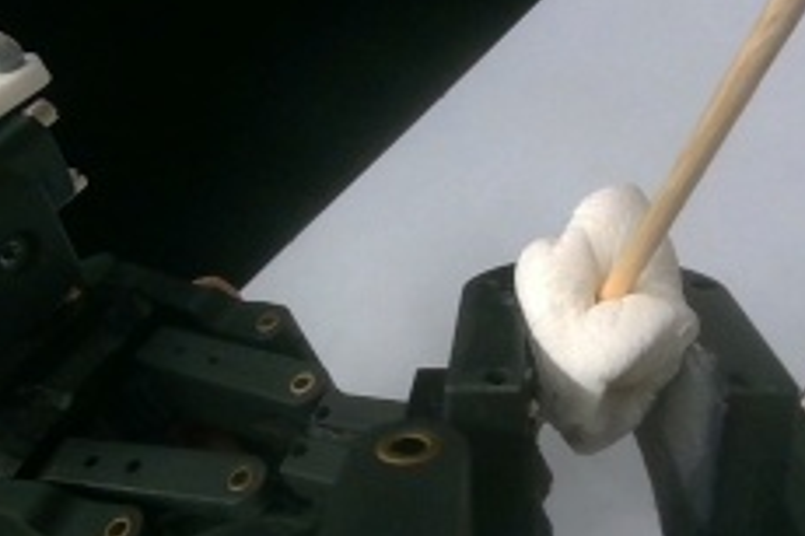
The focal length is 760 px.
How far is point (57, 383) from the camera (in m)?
0.147
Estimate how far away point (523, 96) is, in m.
0.400
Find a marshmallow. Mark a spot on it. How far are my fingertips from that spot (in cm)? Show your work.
Where the fingertips would meet: pixel (572, 349), depth ≈ 11.2 cm
Marshmallow: pixel (610, 345), depth ≈ 8.4 cm
Forward = object depth - fingertip depth = 8.4 - 11.2 = -2.8 cm
Right of the fingertips ≈ 0.2 cm
Down from the fingertips ≈ -0.2 cm
Straight-line distance = √(forward² + right² + down²) = √((-2.8)² + 0.2² + (-0.2)²) = 2.8 cm
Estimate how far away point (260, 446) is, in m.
0.152
